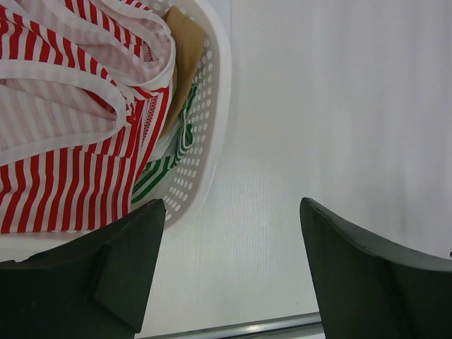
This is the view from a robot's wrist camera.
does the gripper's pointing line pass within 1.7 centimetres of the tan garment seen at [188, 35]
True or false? False.
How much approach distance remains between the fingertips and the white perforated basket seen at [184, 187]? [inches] About 2.9 inches, forward only.
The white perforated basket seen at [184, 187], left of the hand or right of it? I'd say left.
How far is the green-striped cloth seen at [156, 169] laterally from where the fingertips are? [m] Just about 0.081 metres to the left.
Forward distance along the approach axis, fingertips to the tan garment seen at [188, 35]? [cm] It's 16.9 centimetres.
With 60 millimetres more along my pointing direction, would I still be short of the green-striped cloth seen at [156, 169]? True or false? True.
